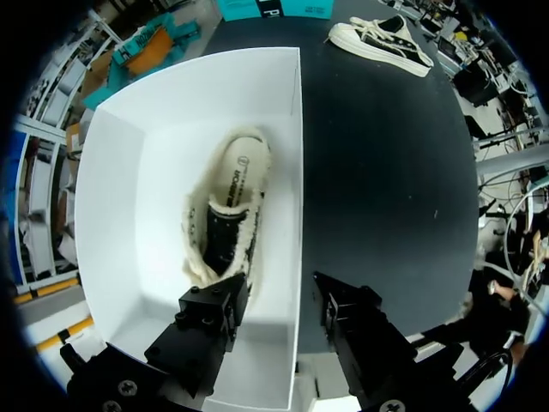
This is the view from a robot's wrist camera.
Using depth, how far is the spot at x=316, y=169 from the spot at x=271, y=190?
2.8 in
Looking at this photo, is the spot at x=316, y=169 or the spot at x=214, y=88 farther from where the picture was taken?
the spot at x=316, y=169
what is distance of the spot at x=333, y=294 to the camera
3.3 in
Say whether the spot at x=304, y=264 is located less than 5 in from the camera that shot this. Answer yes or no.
no
